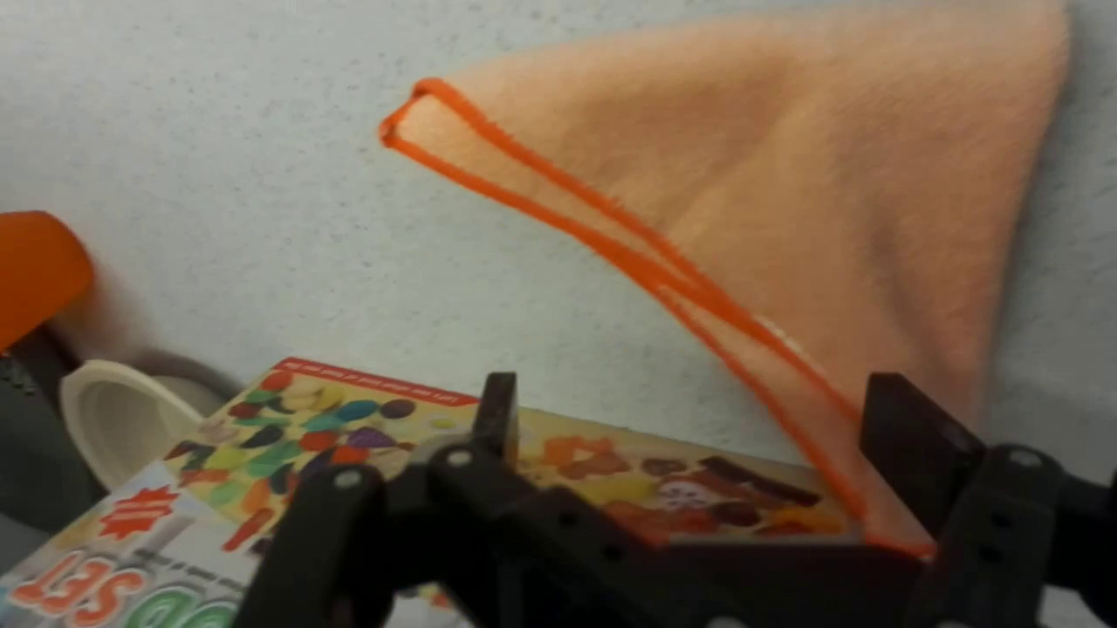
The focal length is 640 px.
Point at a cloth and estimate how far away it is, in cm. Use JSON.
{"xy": [784, 174], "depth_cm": 19.1}
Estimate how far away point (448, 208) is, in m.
0.261
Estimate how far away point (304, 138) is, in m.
0.272
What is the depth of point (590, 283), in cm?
25.3
